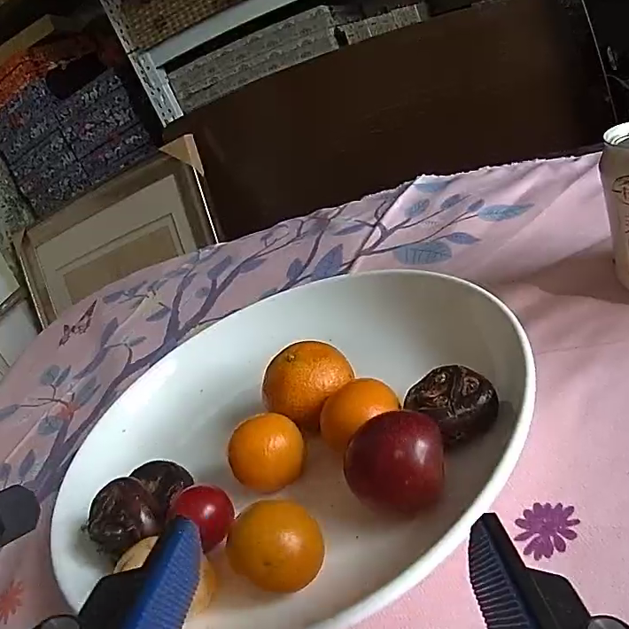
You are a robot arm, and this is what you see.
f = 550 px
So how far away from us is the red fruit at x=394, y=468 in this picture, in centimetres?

Looks like 19.9 centimetres.

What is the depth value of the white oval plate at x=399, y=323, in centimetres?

Somewhere near 31.2 centimetres.

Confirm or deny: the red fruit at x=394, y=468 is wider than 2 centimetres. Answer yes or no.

Yes

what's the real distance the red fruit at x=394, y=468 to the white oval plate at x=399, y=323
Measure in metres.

0.132 metres

